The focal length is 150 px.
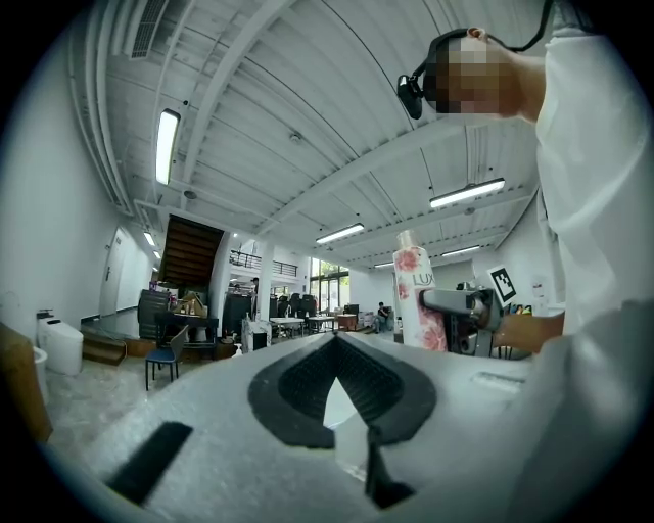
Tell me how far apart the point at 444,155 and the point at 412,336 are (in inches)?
94.29

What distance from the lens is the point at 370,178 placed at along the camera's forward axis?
2.058m

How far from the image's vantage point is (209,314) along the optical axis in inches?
123.47

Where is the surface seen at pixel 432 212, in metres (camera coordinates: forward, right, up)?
(2.739, 2.110, 0.940)

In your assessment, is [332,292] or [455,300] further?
[332,292]

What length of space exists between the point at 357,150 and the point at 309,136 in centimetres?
60.0

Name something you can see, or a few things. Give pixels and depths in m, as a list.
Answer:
- bottle (416,296): 0.196 m

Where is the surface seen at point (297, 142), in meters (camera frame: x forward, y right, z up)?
(1.520, -0.367, 1.354)

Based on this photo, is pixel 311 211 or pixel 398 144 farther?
pixel 311 211

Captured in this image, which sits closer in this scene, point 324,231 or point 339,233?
point 339,233

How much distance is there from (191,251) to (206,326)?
2293 mm

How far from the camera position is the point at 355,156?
5.659 feet

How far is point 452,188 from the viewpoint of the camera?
2.042 metres

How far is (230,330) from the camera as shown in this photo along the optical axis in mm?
2741

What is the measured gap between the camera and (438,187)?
6.805 feet

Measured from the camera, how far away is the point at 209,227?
10.277ft

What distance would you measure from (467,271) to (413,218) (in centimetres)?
367.2

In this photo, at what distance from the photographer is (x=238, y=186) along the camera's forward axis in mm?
2157
